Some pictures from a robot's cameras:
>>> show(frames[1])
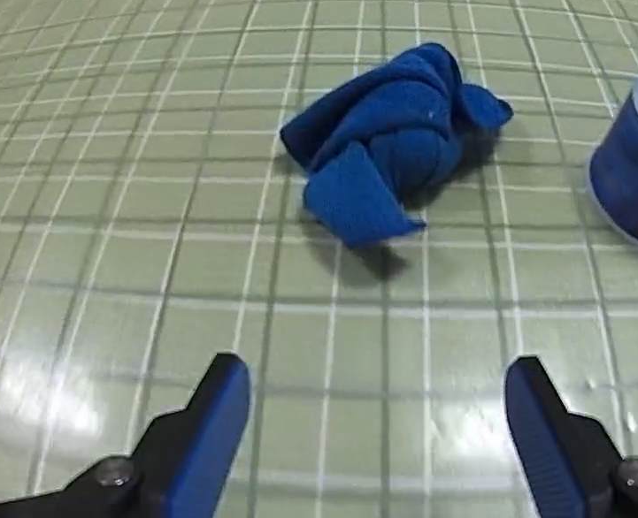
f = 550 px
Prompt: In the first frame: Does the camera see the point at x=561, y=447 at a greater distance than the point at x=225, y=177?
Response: no

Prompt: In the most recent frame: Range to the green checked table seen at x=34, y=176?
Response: 0.275 metres

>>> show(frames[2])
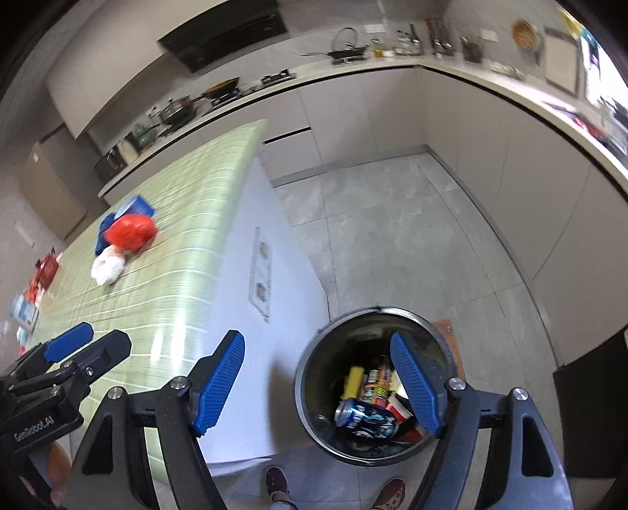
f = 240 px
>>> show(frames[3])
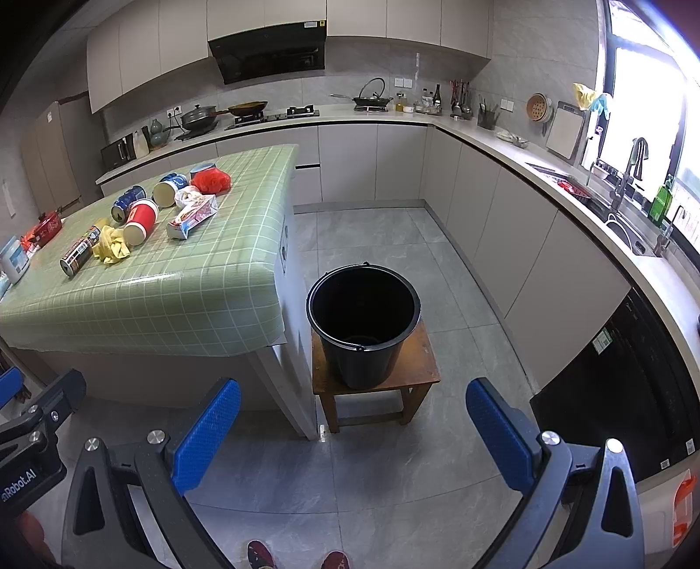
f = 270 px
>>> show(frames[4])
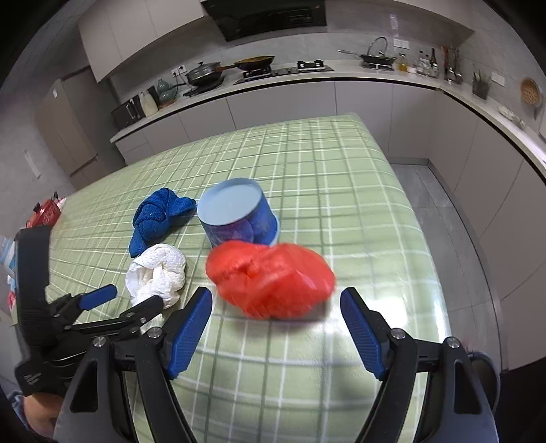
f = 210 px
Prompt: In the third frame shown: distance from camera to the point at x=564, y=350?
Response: 0.850 metres

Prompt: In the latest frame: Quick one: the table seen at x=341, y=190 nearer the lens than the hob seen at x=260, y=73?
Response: yes

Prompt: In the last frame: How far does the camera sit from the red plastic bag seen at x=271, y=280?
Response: 0.127 metres

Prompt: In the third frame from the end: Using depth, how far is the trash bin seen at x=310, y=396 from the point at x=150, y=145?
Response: 2.419 metres

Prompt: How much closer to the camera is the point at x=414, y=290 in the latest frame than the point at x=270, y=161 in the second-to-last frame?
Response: 0.508 metres

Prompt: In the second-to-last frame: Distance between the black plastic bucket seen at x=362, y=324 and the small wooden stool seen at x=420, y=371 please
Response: 0.212 metres

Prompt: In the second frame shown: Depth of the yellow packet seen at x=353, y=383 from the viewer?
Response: 0.441 metres

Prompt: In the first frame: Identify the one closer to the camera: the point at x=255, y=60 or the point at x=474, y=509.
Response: the point at x=474, y=509

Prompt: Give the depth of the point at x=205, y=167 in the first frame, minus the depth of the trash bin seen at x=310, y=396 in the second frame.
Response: -0.088 metres

